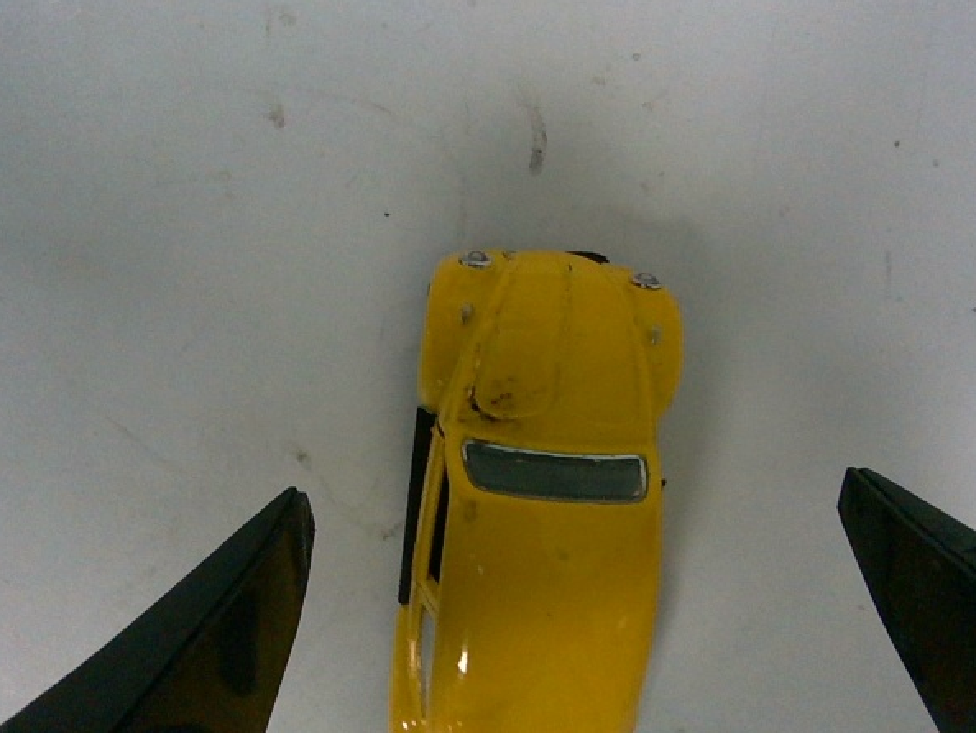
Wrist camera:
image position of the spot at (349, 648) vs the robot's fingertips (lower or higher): lower
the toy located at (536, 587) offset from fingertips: 0.2 cm left, 0.8 cm down and 1.2 cm back
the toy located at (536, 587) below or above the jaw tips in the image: below
